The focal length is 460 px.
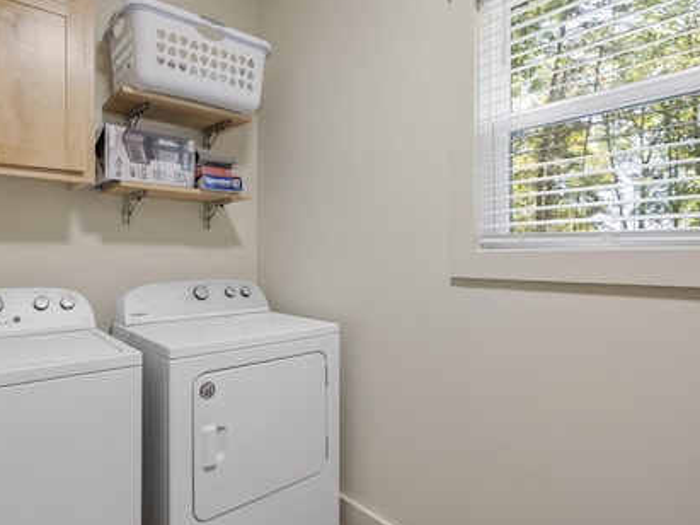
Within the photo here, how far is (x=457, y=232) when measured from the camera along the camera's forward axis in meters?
1.52

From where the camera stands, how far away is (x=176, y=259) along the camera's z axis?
2.10 metres

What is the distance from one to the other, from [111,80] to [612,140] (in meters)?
1.85

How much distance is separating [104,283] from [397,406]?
130 centimetres

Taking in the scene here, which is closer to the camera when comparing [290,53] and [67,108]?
[67,108]

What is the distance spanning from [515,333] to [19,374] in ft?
4.33

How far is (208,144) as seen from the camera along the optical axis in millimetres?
2197

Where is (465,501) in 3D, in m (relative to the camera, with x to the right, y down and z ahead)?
(0.36, 0.77, 1.51)

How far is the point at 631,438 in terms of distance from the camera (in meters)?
1.20

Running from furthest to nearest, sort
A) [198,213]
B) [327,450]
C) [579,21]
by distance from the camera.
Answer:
[198,213], [327,450], [579,21]

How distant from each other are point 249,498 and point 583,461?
1.01 meters

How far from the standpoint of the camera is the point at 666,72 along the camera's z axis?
119 centimetres

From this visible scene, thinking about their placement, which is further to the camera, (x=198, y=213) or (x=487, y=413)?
(x=198, y=213)

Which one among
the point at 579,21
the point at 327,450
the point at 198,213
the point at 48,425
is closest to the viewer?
the point at 48,425

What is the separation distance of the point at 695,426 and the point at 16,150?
2019 millimetres

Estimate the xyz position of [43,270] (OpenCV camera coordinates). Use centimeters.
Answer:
(-121, 3, 171)

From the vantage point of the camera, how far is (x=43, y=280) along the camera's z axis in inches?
67.3

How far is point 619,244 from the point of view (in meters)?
1.26

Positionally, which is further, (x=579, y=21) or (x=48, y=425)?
(x=579, y=21)

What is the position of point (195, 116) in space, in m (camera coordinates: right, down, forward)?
(-0.68, -0.64, 1.97)

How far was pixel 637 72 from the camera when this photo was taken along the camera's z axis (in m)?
1.24

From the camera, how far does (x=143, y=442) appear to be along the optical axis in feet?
4.71

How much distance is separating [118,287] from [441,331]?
135 cm
